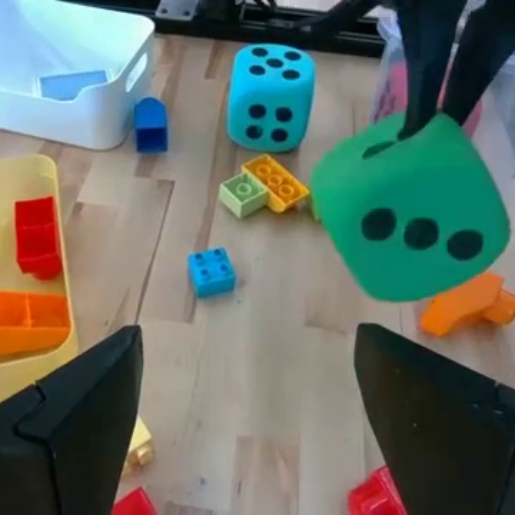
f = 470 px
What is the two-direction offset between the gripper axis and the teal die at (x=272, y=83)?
right by 4.6 cm; up by 6.4 cm
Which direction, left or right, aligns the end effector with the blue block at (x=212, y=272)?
left
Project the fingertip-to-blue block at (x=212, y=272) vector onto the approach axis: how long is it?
approx. 25.2 cm
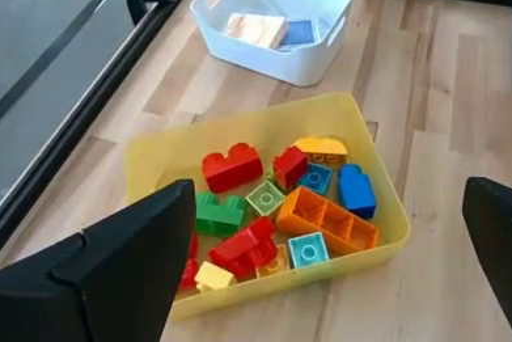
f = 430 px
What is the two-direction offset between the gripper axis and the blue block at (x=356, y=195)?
right by 5.3 cm; down by 16.8 cm
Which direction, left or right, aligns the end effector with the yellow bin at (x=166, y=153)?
left
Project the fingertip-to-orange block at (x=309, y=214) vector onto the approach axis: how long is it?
approx. 26.3 cm
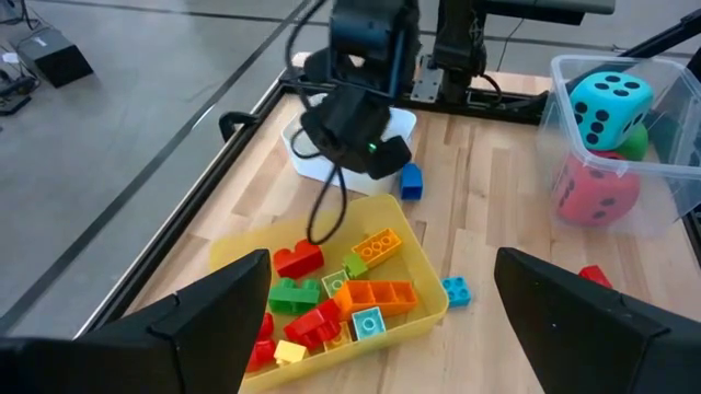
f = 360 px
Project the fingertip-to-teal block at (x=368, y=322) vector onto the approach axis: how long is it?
approx. 23.2 cm
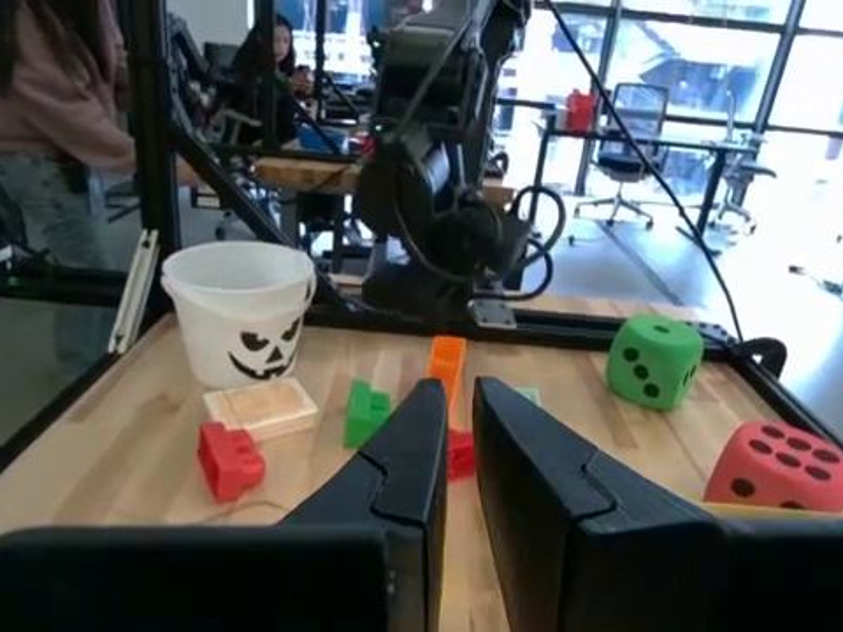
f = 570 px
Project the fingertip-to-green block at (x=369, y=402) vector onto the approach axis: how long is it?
approx. 37.1 cm
